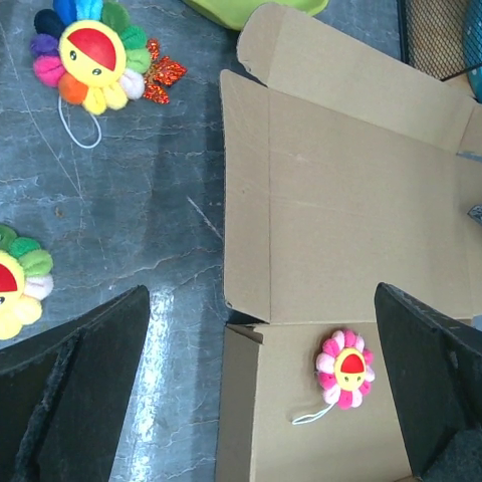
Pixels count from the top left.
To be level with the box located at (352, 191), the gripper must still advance 16.6 centimeters.
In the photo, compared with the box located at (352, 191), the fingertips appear lower.
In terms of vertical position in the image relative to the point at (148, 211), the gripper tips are further down.
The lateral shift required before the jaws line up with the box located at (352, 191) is 7.6 centimeters right.
